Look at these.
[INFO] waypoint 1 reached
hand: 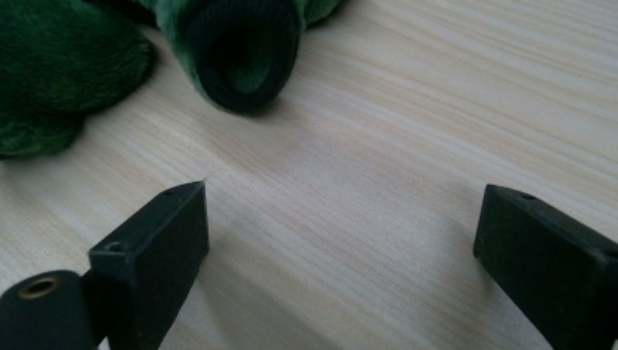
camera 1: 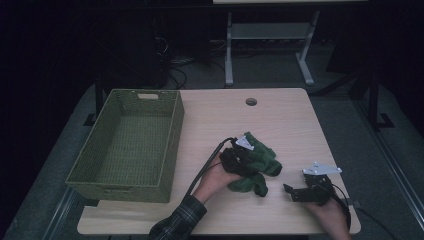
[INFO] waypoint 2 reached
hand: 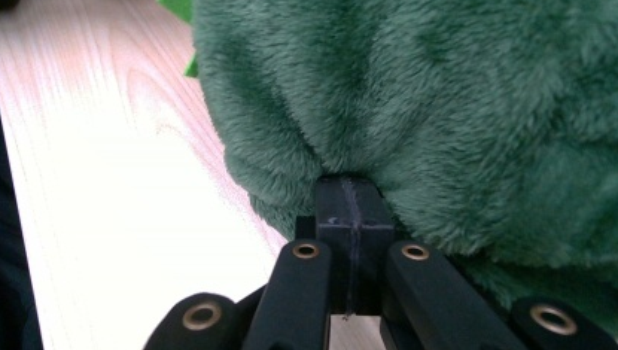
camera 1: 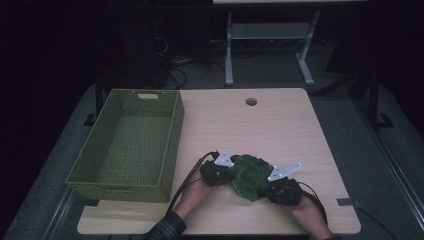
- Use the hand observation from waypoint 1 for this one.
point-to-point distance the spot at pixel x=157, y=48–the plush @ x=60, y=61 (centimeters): 4.3
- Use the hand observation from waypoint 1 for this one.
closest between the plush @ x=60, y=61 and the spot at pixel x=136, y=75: plush @ x=60, y=61
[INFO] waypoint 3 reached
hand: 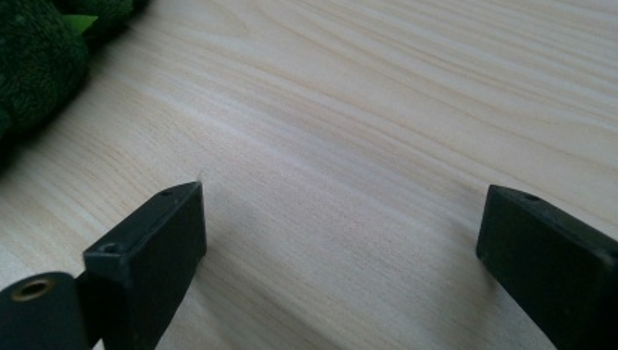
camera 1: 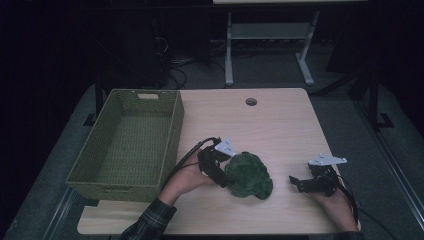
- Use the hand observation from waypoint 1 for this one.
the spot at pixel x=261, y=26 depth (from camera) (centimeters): 10.1
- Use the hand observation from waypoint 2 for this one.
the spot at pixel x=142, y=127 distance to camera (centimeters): 15.0
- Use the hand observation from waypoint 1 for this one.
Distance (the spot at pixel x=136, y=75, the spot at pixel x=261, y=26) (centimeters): 6.5
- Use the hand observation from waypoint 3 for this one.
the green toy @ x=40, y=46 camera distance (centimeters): 11.0
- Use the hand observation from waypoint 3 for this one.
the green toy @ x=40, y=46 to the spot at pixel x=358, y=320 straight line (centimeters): 13.7
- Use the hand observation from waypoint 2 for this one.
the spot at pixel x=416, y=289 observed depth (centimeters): 5.9
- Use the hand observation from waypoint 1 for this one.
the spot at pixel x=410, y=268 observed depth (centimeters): 10.0
